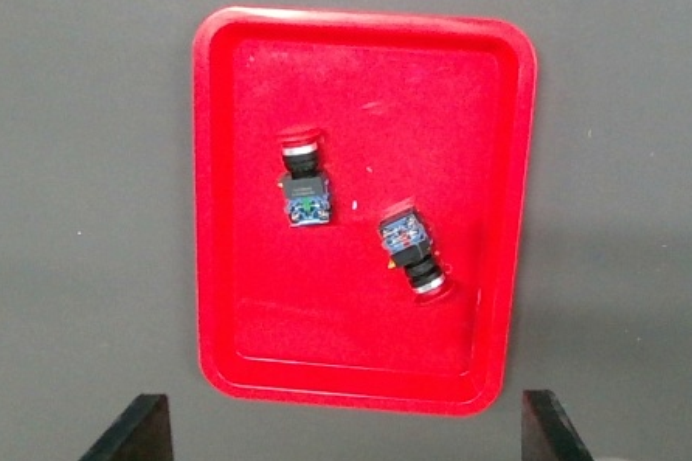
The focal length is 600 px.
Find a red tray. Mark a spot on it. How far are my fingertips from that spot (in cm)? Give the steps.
Where the fingertips would meet: at (348, 431), depth ≈ 16.4 cm
Red tray: at (366, 90), depth ≈ 49.1 cm
Forward = object depth - fingertip depth = 49.1 - 16.4 = 32.7 cm
Right of the fingertips ≈ -0.6 cm
Down from the fingertips ≈ -15.4 cm
Total distance = √(forward² + right² + down²) = √(32.7² + (-0.6)² + (-15.4)²) = 36.1 cm
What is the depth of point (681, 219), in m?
0.499
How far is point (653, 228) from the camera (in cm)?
50.2
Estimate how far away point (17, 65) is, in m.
0.504
